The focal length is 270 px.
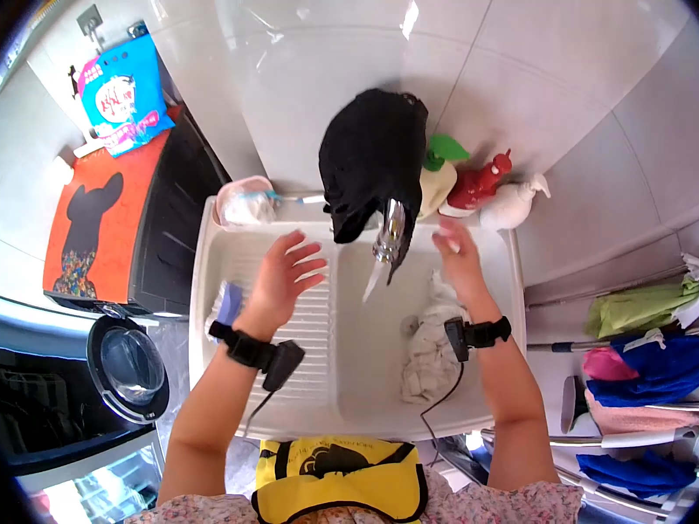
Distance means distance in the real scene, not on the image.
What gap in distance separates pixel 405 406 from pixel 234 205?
651 millimetres

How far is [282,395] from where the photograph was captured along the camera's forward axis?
0.51 metres

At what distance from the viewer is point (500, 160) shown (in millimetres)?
370

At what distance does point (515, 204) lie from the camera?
0.47 m

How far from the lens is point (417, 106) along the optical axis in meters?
0.24

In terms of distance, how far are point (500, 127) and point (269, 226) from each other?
0.49 meters

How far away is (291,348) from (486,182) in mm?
427

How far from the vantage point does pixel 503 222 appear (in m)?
0.52

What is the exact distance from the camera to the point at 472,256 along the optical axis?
0.36m

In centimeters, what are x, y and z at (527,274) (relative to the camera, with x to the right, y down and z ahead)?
(44.0, 3.3, 56.2)

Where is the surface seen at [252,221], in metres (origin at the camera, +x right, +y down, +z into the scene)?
(-0.204, -0.083, 0.534)

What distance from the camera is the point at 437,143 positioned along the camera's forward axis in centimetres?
34.0

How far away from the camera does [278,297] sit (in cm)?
31.4

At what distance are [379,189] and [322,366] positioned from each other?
0.45 meters

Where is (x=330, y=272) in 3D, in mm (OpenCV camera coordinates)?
(-45, 24, 637)

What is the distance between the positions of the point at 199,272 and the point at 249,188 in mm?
227

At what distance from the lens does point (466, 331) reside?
37.5 centimetres

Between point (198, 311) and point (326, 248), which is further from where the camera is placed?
point (326, 248)

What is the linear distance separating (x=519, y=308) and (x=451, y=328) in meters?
0.31
